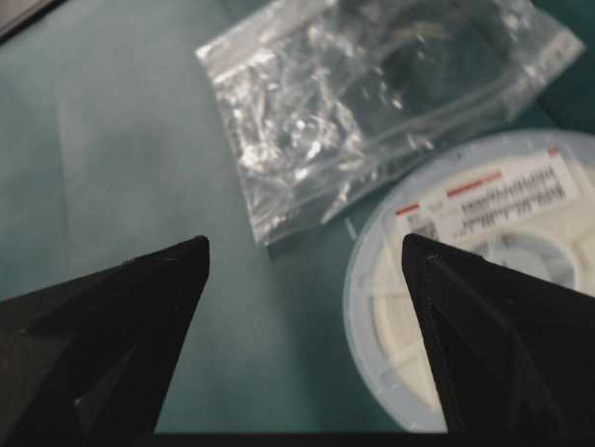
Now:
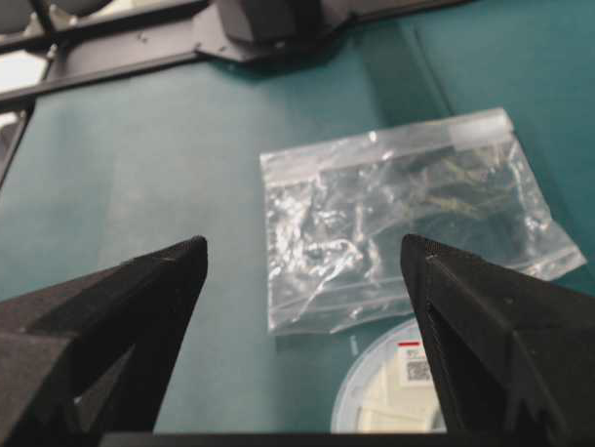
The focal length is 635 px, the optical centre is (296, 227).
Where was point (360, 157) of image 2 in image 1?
[303, 12]
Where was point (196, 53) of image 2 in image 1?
out of view
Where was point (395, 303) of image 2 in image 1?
[383, 167]
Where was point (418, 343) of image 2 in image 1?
[416, 204]
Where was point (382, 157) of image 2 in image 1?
[327, 3]
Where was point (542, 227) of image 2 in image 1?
[525, 21]
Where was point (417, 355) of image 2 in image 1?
[419, 219]
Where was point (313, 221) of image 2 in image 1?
[271, 104]
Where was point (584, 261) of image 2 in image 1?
[583, 46]
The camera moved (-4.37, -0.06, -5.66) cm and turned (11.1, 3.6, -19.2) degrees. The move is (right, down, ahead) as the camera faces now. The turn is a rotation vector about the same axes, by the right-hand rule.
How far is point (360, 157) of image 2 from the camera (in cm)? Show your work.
Match in image 1: (303, 12)
Lens distortion: small
Corrected for the turn = (303, 12) rotated by (-11.1, -3.6, 19.2) degrees = (312, 147)
Parallax in x = 312 - 360 = -48 px
Pixels from centre = 312 - 296 = 16 px
Depth = (focal length · move right - pixels from centre · move ahead) / parallax = (635 · (-4.37) - 16 · (-5.66)) / (-48) = (-2774.95 - (-90.56)) / (-48) = -2684.39 / (-48) = 55.9 cm
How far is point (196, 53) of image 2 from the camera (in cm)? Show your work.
Match in image 1: out of view, so can't triangulate
Depth ≈ 72.2 cm
